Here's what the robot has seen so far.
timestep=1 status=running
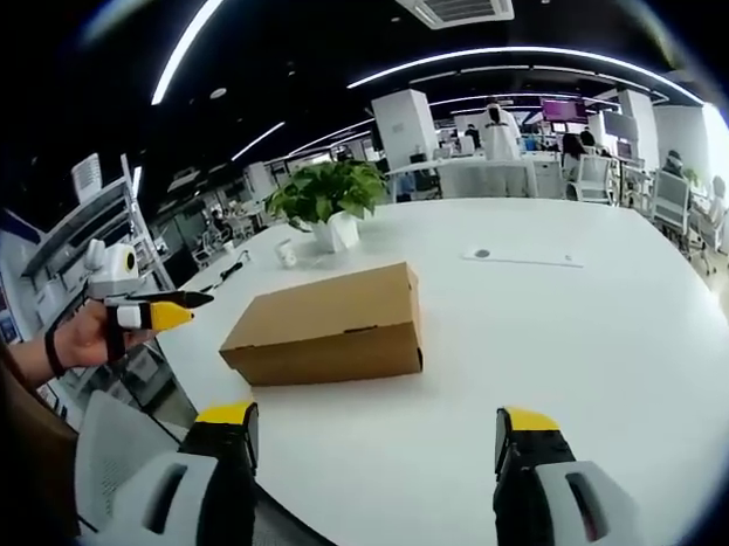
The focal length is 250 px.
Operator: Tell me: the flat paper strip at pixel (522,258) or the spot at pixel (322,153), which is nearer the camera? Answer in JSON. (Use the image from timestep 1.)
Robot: {"value": "flat paper strip at pixel (522,258)"}
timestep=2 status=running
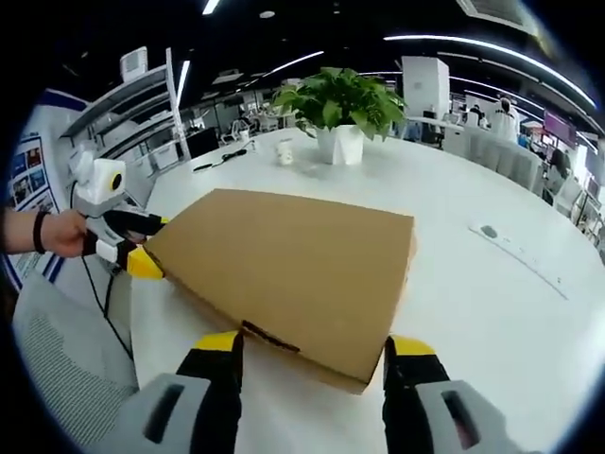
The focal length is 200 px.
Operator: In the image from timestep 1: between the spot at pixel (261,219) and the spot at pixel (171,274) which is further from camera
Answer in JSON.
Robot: {"value": "spot at pixel (261,219)"}
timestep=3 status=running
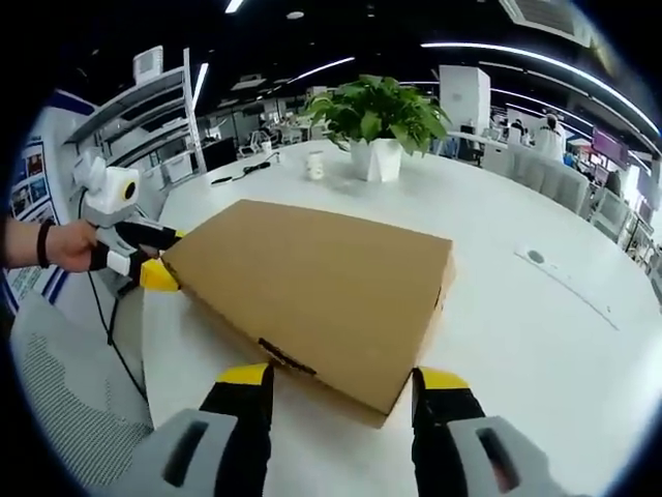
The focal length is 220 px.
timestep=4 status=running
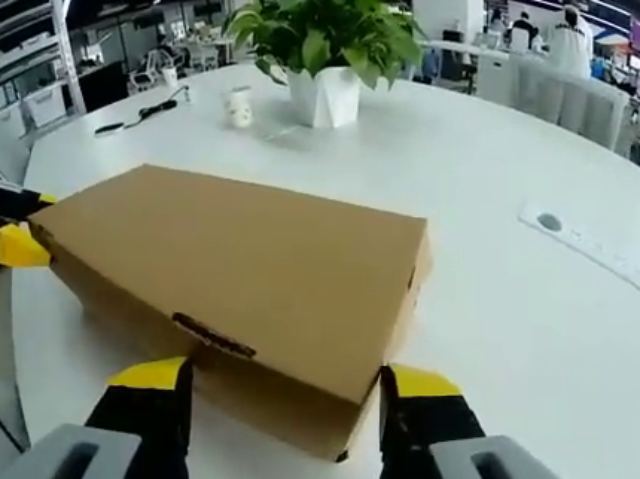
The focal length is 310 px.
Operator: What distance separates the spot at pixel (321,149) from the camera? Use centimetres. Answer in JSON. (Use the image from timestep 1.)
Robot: {"value_cm": 604}
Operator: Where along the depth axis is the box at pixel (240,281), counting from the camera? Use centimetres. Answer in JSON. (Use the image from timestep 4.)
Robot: {"value_cm": 14}
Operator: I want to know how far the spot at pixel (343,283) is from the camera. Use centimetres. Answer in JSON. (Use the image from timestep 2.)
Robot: {"value_cm": 12}
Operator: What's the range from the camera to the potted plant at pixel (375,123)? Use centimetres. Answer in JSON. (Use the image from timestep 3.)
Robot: {"value_cm": 39}
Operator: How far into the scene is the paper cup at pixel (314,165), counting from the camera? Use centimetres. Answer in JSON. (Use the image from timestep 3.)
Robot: {"value_cm": 59}
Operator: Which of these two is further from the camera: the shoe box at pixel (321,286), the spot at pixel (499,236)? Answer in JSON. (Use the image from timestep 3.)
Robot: {"value": "spot at pixel (499,236)"}
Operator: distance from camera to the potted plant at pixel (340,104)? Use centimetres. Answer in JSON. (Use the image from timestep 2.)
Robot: {"value_cm": 42}
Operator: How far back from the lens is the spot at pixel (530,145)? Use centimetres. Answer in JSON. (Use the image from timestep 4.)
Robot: {"value_cm": 56}
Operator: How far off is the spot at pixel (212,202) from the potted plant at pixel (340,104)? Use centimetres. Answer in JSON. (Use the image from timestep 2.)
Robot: {"value_cm": 41}
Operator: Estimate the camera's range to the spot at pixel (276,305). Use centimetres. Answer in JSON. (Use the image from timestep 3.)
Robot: {"value_cm": 13}
